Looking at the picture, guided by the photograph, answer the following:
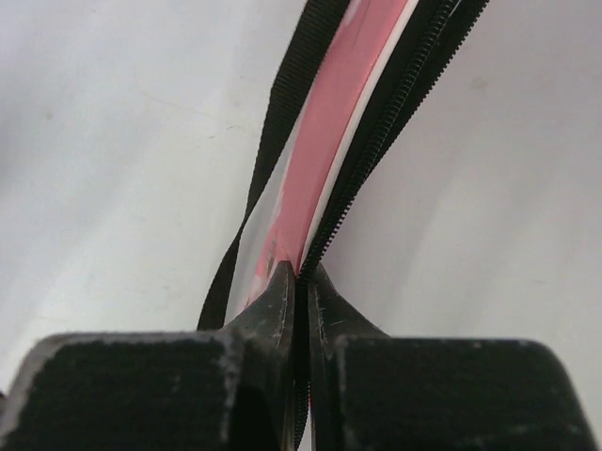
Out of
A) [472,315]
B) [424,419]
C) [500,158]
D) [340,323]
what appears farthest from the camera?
[500,158]

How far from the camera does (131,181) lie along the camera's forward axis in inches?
13.52

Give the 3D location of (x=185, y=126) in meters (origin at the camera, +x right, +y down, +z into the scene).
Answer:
(-0.110, -0.091, 0.347)

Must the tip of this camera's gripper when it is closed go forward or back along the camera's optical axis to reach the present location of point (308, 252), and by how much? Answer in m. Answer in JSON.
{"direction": "back", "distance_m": 0.026}

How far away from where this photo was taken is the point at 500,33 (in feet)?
1.010

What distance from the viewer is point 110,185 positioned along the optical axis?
1.140 feet

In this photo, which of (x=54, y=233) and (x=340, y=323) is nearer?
(x=340, y=323)

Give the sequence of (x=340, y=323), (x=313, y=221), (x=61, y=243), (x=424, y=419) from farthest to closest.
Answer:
(x=61, y=243)
(x=313, y=221)
(x=340, y=323)
(x=424, y=419)

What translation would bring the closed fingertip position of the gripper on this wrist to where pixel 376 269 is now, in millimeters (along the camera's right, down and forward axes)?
(59, 19, 134)

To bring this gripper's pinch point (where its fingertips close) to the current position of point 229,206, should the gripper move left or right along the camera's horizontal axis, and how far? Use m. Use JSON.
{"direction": "left", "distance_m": 0.062}

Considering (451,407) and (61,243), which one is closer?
(451,407)

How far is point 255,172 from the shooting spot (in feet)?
1.020

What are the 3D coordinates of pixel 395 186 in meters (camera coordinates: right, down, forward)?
(0.076, -0.029, 0.296)

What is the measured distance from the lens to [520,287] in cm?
26.0

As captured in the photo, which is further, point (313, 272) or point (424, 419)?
point (313, 272)

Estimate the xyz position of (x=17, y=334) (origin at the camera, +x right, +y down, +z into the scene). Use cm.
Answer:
(-26.1, 10.4, 33.2)

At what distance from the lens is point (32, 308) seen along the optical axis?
0.335 m

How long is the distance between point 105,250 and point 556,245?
37.3 cm

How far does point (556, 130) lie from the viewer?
281 mm

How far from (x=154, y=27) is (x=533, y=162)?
15.15 inches

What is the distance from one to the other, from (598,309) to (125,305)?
0.366m

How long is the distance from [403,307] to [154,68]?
0.332m

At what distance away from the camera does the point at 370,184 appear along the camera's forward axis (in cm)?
30.0

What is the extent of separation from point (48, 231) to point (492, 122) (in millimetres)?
413

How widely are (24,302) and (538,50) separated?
505 mm

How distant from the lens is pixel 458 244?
0.904ft

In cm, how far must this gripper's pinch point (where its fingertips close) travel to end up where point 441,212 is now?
17.5
